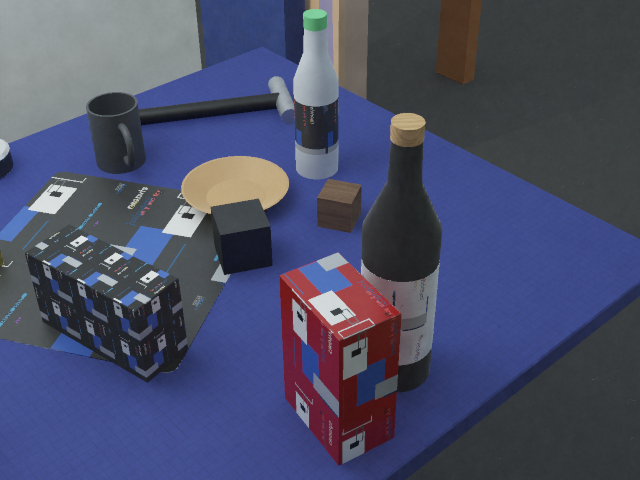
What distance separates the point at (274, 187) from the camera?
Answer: 1231 mm
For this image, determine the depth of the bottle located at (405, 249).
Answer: 834 mm
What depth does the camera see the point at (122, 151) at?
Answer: 1265 mm
